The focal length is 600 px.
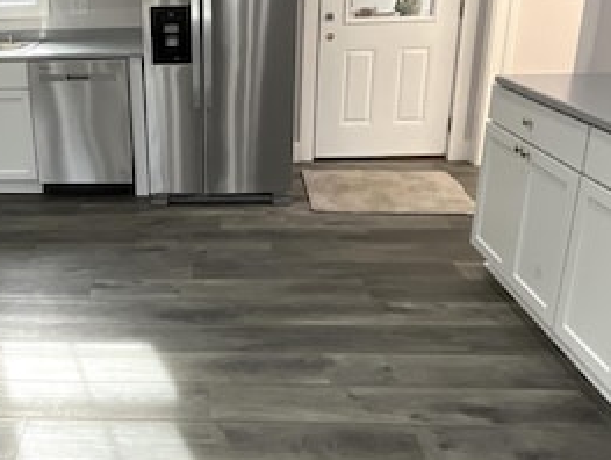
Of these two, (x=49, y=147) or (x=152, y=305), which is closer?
(x=152, y=305)

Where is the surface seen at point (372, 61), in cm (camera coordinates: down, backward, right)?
(-119, -430, 43)

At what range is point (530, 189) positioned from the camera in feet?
8.71

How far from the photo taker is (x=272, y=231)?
3445mm

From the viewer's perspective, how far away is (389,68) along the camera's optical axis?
4339 millimetres

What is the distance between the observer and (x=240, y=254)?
10.4ft

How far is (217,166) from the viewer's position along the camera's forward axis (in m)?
3.65

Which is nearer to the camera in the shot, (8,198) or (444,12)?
(8,198)

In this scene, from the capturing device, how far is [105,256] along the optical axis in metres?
3.02

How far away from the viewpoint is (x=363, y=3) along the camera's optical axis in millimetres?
4128

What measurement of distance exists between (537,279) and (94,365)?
174 cm

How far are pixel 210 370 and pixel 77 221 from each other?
1524 millimetres

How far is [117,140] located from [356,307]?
1.77m

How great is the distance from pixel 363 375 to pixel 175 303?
844 mm

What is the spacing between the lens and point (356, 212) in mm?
3711

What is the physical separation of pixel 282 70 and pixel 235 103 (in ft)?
1.09

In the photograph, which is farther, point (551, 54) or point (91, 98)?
point (551, 54)

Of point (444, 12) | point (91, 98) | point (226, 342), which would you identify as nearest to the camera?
point (226, 342)

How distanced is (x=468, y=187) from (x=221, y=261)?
6.13 feet

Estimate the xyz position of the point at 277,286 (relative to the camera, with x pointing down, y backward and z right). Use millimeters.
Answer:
(251, -2910, -160)

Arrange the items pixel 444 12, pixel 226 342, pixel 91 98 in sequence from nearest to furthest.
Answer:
pixel 226 342 → pixel 91 98 → pixel 444 12

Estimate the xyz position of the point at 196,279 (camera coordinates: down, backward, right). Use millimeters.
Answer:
(234, -2899, -541)

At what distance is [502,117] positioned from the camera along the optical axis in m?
2.79
